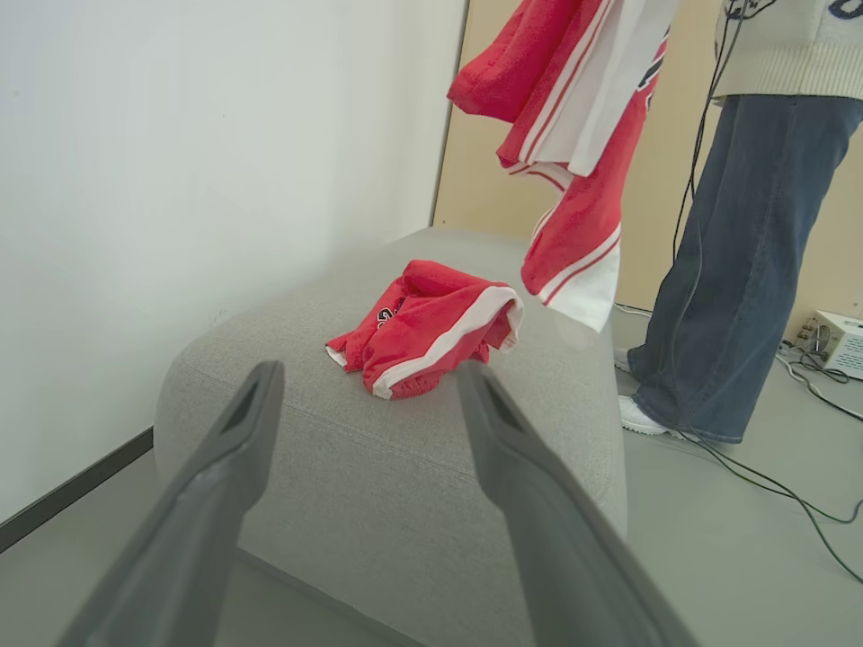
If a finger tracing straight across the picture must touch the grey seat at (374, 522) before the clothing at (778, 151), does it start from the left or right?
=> left
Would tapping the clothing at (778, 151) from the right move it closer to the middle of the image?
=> yes
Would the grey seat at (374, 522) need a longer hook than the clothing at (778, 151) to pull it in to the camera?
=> no
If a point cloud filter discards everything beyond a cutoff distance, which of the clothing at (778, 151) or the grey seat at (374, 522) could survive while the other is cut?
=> the grey seat
